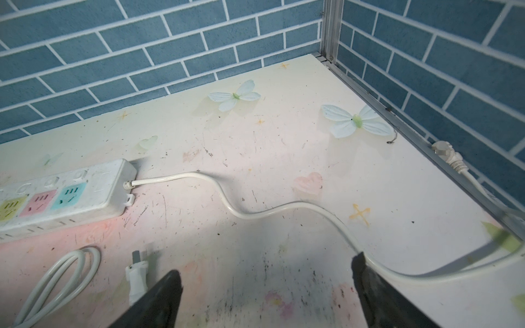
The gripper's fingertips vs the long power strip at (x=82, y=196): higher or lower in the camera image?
Lower

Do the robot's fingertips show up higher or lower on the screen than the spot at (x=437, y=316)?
Higher

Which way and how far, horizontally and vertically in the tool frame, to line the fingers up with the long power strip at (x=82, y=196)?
Left by 242 mm; down by 49 mm

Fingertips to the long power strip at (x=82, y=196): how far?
Approx. 283 mm

